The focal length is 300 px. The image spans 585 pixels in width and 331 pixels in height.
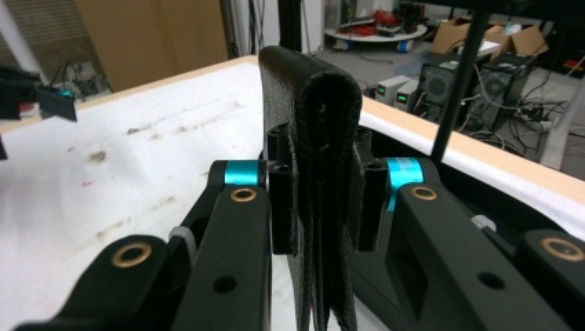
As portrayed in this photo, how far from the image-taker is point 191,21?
1736mm

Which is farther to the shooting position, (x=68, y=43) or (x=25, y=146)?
(x=68, y=43)

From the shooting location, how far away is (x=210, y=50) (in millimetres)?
1873

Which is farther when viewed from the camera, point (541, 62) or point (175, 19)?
point (541, 62)

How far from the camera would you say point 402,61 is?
2.458m

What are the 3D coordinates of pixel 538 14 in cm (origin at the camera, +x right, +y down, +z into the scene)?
(14.4, -8.8, 17.4)

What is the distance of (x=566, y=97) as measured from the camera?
1846 millimetres

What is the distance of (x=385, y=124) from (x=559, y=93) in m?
2.186

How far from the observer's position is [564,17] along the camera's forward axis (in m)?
0.167

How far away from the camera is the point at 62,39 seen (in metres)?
2.100

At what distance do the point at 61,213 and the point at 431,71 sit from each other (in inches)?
59.69

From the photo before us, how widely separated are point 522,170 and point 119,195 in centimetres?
45.6

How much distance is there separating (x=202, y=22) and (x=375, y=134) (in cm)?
175.5

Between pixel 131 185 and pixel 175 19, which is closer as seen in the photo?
pixel 131 185

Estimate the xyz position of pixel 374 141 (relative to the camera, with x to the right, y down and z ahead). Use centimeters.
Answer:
(9.5, -2.7, 34.6)

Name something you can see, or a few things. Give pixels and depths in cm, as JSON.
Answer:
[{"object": "wallet", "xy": [324, 130], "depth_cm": 8.9}]

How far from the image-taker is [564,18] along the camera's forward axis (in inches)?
6.57

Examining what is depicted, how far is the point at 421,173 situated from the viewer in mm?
88
